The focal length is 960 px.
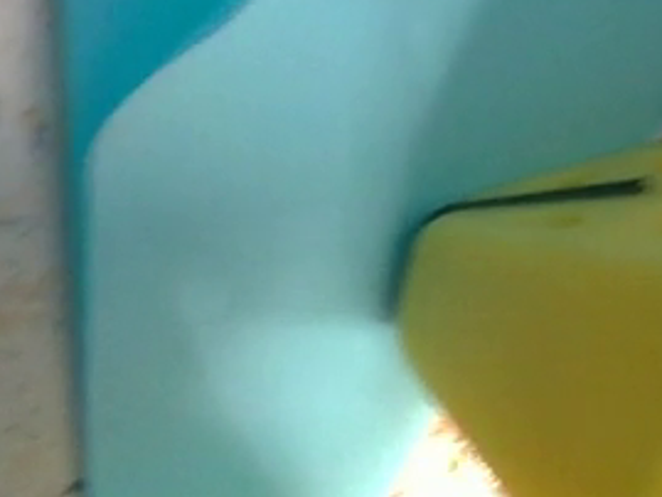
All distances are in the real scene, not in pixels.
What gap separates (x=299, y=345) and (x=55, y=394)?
0.96 inches

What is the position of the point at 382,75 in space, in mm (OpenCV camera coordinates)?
(5, -16, 88)

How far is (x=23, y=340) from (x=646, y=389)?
4.8 centimetres

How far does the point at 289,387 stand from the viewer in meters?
0.094

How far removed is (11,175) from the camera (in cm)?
7.0

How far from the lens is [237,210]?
83 millimetres

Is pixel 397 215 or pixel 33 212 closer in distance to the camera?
pixel 33 212

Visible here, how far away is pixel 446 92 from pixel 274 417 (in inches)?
1.41

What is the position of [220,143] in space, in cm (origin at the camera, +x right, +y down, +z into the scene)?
(-0.9, -0.9, 8.0)

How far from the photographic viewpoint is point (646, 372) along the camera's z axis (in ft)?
0.238

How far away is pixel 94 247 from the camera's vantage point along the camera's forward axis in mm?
76

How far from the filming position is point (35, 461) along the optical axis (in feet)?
0.258

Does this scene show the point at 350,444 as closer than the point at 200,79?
No

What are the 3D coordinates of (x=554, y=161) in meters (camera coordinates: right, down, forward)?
(0.025, -0.010, 0.106)

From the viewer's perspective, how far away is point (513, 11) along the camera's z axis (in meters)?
0.095

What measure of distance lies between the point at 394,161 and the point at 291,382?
0.024 metres

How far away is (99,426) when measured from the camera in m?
0.082

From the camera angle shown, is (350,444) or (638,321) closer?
(638,321)

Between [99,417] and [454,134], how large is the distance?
1.71 inches

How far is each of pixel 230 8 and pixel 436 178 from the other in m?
0.030

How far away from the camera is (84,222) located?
0.074 metres
